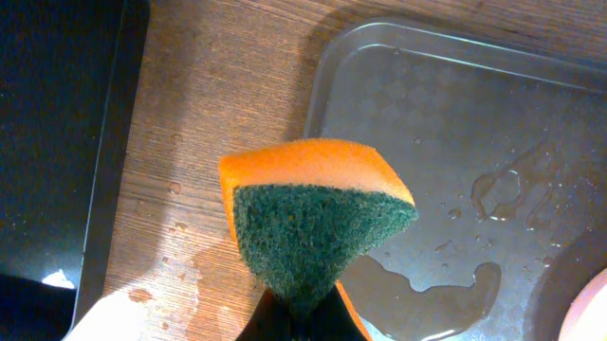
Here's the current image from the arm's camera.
1. Camera-to-point at (190, 56) range? [inches] Number only.
9.2
2. Tell me the distance between the camera and the point at (434, 295). [inches] Number only.
9.7
3. what is distance of the point at (286, 158) to the camera
[inches] Number only.
2.7
4. From the point at (69, 219), how far is the point at (286, 158)? [inches] Number only.
10.0
5. Estimate the camera's range to the point at (586, 154). [inches] Number only.
9.4
6. Guess how far the point at (77, 288) is from the lens. [inches] Number only.
8.0
7. Find the distance between the point at (69, 219) and the camera. [inches] Number only.
9.5
8. Tell me how far into the scene the point at (173, 314) sits, measured from the camera. [inches] Number only.
9.8
